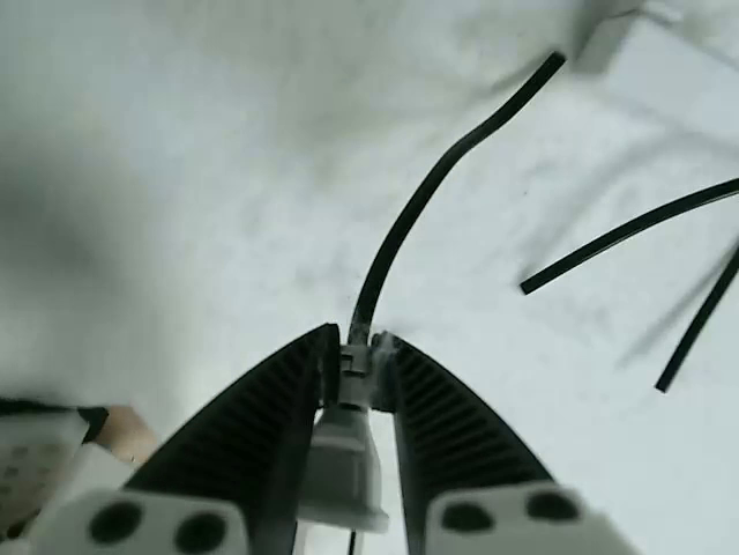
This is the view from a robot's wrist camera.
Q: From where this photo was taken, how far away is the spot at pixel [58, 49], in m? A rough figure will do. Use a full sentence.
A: The spot at pixel [58, 49] has a depth from the camera of 0.16 meters.
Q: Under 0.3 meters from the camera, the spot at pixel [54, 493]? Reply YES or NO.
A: YES.
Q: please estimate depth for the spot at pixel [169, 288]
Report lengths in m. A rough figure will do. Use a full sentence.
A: Judging by eye, the spot at pixel [169, 288] is 0.19 meters from the camera.
